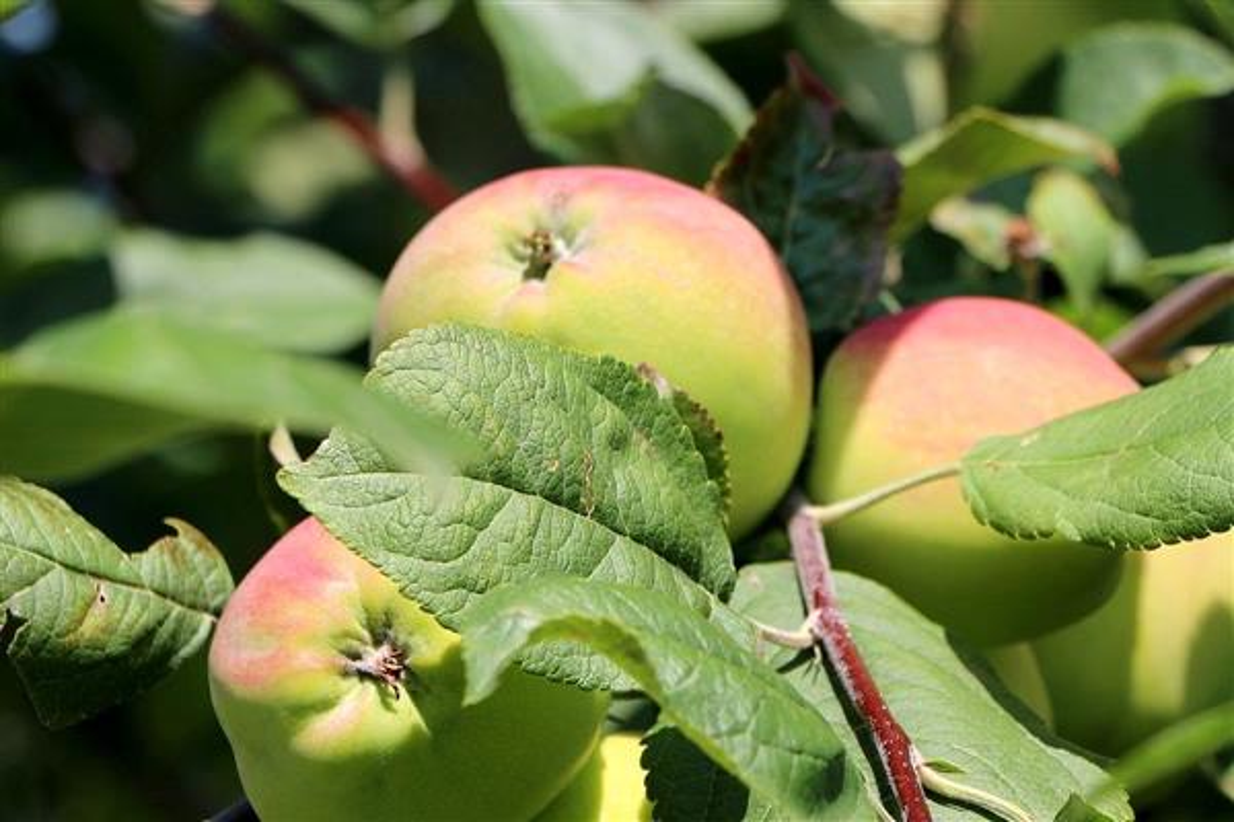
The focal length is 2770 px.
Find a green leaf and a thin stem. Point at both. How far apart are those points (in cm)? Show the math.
Green leaf: pixel (529, 473), depth ≈ 41.0 cm
Thin stem: pixel (879, 494), depth ≈ 46.2 cm
Gap across the image ≈ 5.7 cm
Depth gap = 46.2 - 41.0 = 5.2 cm
Straight-line distance = √(gap across the image² + depth gap²) = √(5.7² + 5.2²) = 7.7 cm
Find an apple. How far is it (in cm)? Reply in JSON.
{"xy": [628, 299], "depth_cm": 44.3}
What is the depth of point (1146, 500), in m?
0.421
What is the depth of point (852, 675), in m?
0.425
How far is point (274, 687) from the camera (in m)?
0.409
